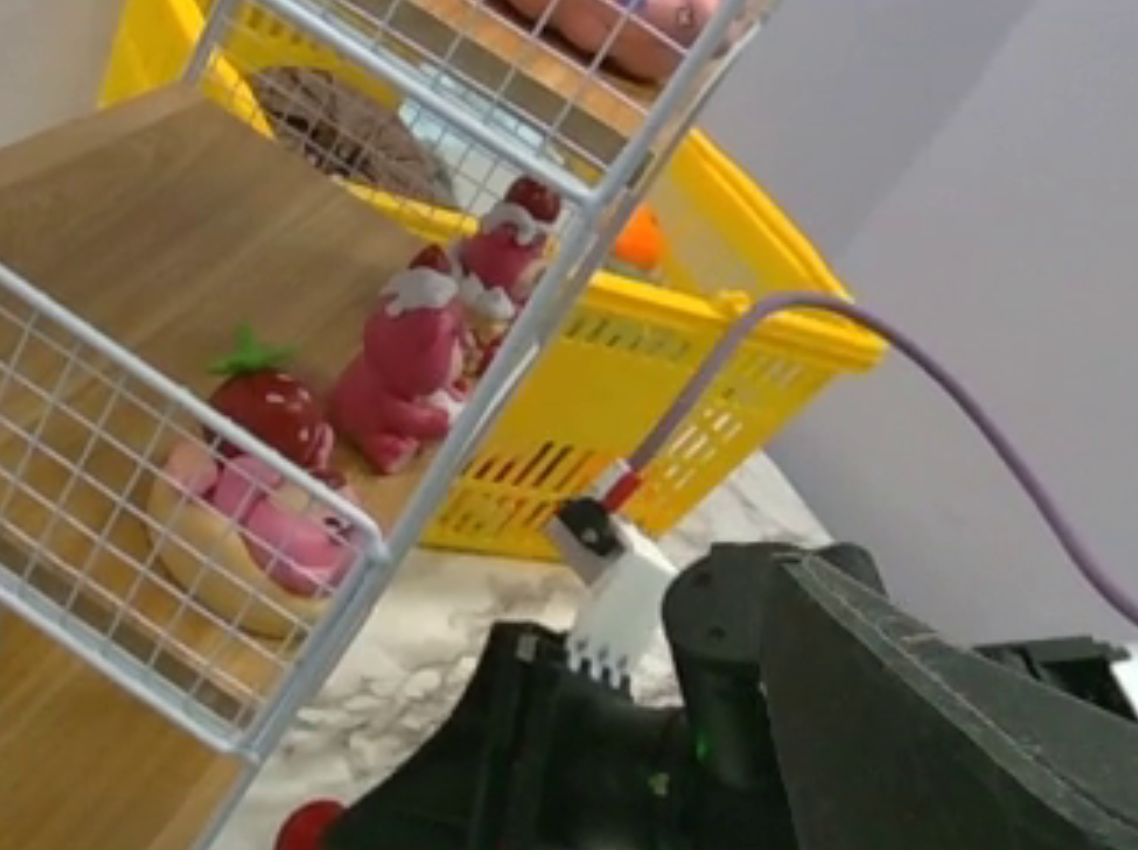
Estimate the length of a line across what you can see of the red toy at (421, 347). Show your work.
Actual span ≈ 6.6 cm
Opposite edges: (365, 461), (457, 276)
Span in pixels = sqrt((457 - 365)^2 + (461 - 276)^2) = 207 px
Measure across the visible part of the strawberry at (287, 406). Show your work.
Actual span ≈ 3.4 cm
Opposite edges: (225, 361), (330, 437)
Span in pixels = sqrt((330 - 225)^2 + (437 - 361)^2) = 130 px
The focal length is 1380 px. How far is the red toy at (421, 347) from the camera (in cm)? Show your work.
Depth = focal length * actual span / span in pixels = 1380 * 6.6 / 207 = 44.0 cm
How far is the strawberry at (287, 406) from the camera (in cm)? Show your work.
Depth = focal length * actual span / span in pixels = 1380 * 3.4 / 130 = 36.1 cm
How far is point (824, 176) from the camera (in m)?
1.200
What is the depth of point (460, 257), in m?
0.514
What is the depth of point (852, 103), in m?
1.153
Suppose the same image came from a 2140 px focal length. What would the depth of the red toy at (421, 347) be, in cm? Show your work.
Depth = focal length * actual span / span in pixels = 2140 * 6.6 / 207 = 68.2 cm
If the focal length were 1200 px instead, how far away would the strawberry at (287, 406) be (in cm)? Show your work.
Depth = focal length * actual span / span in pixels = 1200 * 3.4 / 130 = 31.4 cm
